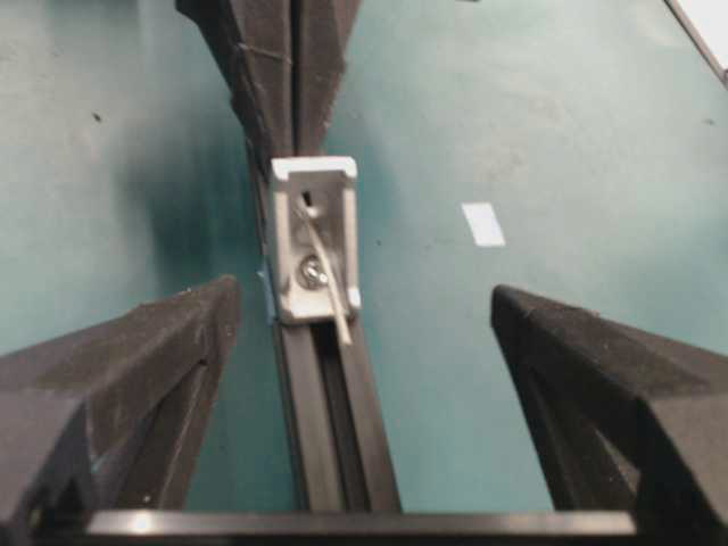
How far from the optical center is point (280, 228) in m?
0.17

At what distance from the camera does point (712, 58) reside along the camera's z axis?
1.062ft

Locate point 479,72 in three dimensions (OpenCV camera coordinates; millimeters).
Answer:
(52, -80, 294)

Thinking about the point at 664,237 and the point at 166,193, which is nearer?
the point at 166,193

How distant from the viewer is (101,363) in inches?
4.35

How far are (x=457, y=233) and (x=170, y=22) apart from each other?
0.14 m

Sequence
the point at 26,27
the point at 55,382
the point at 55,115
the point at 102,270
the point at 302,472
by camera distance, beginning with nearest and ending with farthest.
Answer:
1. the point at 55,382
2. the point at 302,472
3. the point at 102,270
4. the point at 55,115
5. the point at 26,27

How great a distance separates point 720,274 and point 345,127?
142mm

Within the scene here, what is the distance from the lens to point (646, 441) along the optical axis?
8.9cm

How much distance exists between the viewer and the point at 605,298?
23.7 cm

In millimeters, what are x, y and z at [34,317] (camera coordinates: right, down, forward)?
(-88, 14, 201)

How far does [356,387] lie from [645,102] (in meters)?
0.20

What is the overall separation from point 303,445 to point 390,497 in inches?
0.84

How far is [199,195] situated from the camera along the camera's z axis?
23.5 centimetres

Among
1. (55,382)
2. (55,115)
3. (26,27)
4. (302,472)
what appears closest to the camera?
(55,382)

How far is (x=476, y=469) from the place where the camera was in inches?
7.73

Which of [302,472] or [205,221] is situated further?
[205,221]

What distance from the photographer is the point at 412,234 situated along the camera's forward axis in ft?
0.79

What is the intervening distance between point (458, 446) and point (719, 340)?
0.10 m

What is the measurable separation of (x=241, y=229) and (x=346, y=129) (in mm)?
62

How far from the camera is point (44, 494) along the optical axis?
0.09 m

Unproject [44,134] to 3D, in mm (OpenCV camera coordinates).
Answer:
(-102, -44, 240)
